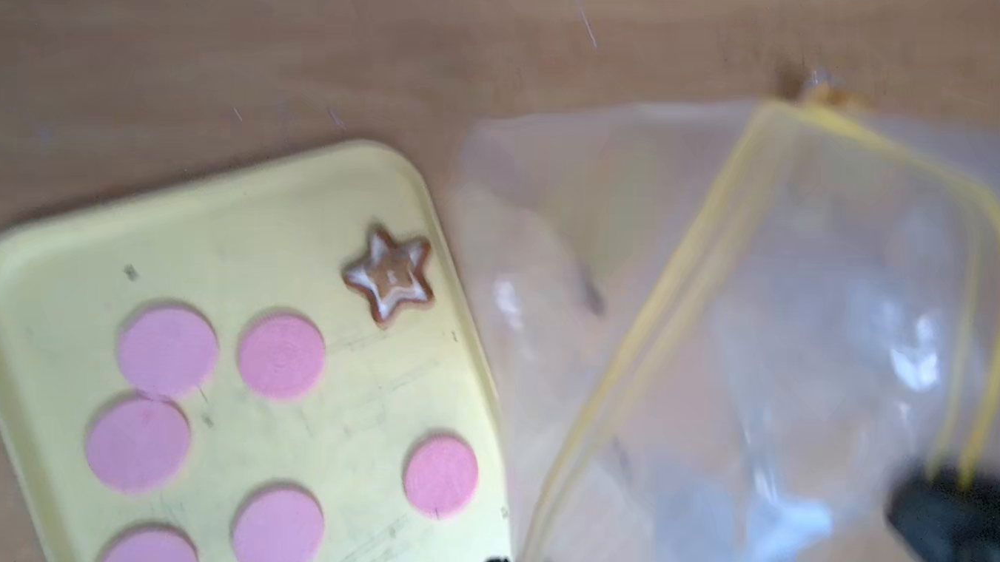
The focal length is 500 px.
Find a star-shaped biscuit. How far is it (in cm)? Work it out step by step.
Pixel: (388, 276)
Endpoints: (366, 236), (422, 306)
Size in pixels = √((422 − 366)² + (306 − 236)²) = 90 px
Real size ≈ 4.9 cm
Distance from the camera = focal length × real size / size in pixels = 500 × 4.9 / 90 = 27.2 cm
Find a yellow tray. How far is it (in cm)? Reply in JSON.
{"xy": [240, 237], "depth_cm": 26.7}
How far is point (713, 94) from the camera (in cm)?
37.4
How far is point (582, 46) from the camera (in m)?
0.34
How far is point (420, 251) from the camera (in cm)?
29.5
